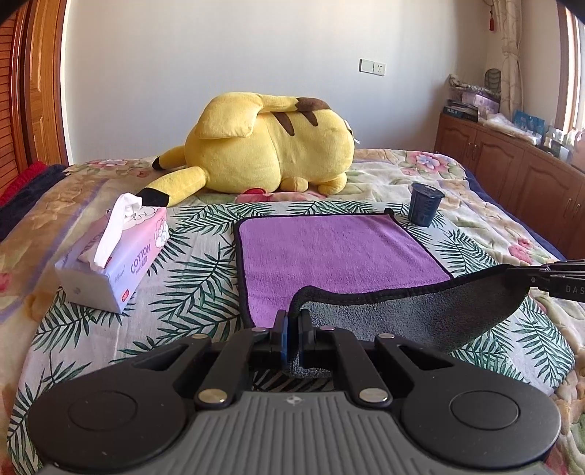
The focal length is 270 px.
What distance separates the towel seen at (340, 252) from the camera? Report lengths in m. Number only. 0.371
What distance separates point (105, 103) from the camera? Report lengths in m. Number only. 1.131
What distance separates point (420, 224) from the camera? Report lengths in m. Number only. 0.477
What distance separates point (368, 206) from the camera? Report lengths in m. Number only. 0.522
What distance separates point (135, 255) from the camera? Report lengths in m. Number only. 0.268
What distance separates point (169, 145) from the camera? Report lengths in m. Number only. 1.400
